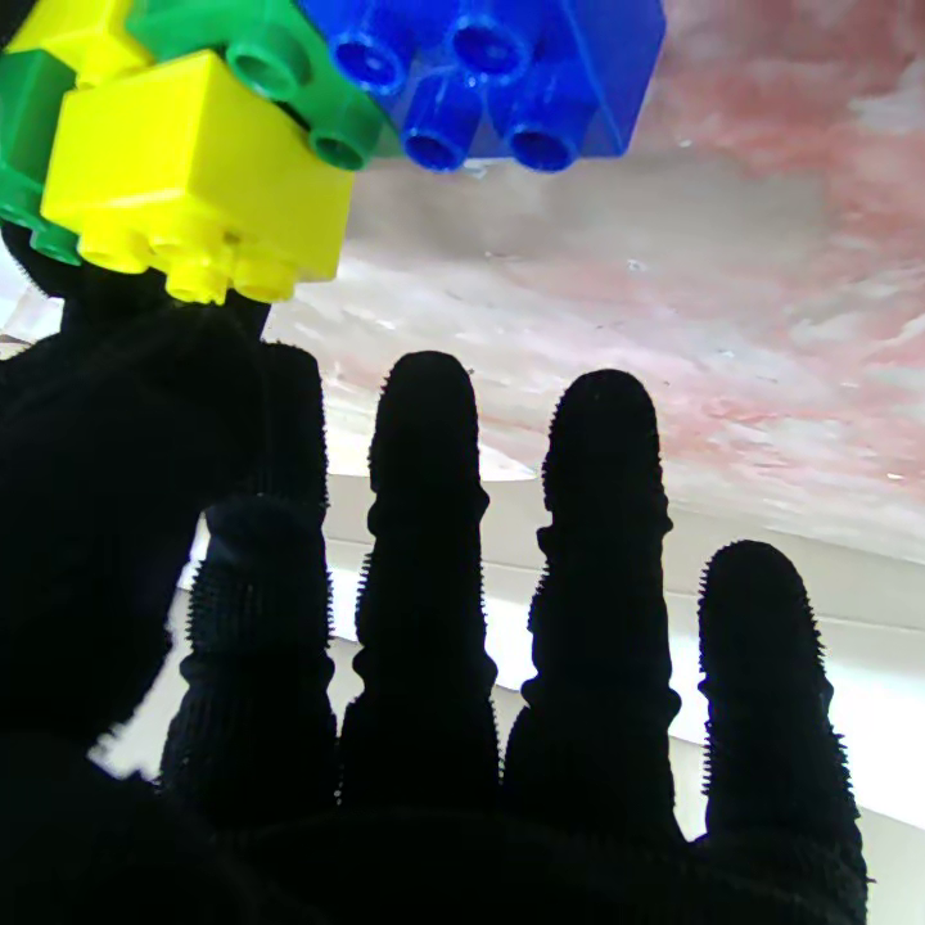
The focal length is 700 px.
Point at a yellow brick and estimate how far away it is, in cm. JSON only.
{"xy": [194, 190], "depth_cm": 9.2}
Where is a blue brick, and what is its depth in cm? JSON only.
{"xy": [502, 79], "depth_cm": 7.8}
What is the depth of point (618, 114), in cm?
8.6
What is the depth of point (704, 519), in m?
0.405
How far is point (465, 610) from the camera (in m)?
0.137
